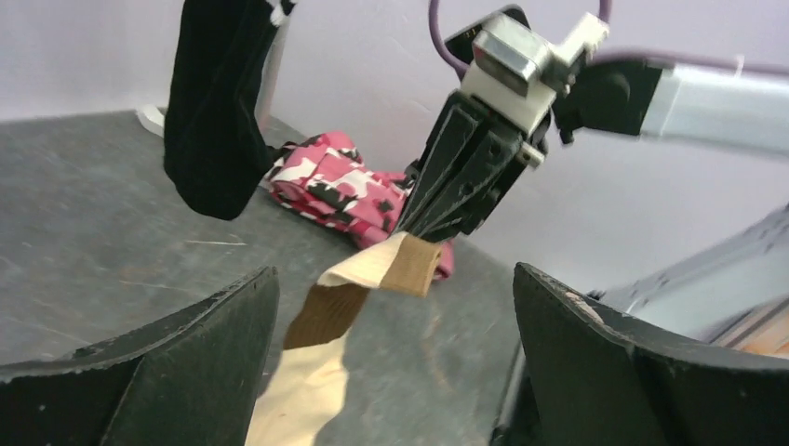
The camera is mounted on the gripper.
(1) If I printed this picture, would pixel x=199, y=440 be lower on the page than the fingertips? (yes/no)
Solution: Yes.
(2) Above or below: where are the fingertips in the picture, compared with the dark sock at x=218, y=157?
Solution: Below.
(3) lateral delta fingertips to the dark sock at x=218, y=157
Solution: Left 15.9 centimetres.
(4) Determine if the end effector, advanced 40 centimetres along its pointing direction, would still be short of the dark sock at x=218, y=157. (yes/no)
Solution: No.
